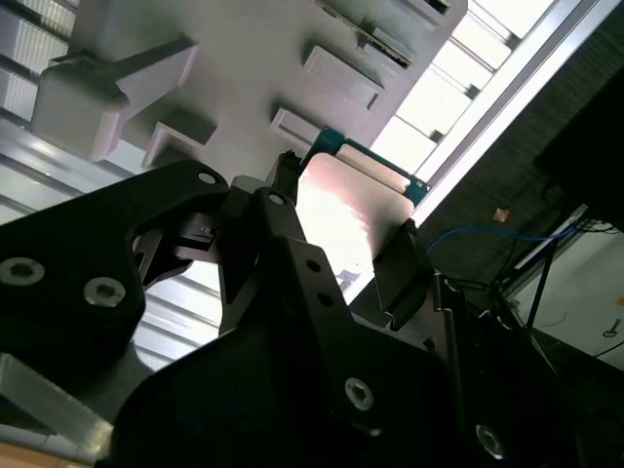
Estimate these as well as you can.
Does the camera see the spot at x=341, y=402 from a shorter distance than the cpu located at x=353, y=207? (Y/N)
Y.

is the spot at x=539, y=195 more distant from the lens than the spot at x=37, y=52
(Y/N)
Y.

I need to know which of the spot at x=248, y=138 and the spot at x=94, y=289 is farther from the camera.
The spot at x=248, y=138.

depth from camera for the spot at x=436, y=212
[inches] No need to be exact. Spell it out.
Fifty inches.

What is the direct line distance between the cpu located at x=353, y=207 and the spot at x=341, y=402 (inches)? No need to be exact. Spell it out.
Four inches.

